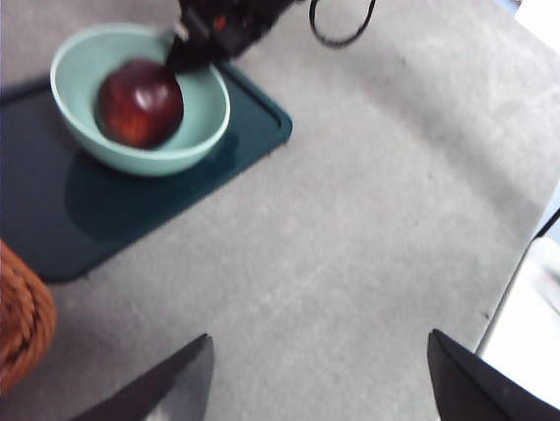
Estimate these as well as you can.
**Question:** how much further does the gripper need to advance to be level with the pale green bowl @ column 96, row 49
**Answer:** 26.4 cm

**Question:** Left or right of the claw is the pale green bowl @ column 96, row 49?
**Answer:** left

**Question:** Is the basket @ column 27, row 306 left or right of the robot hand?
**Answer:** left

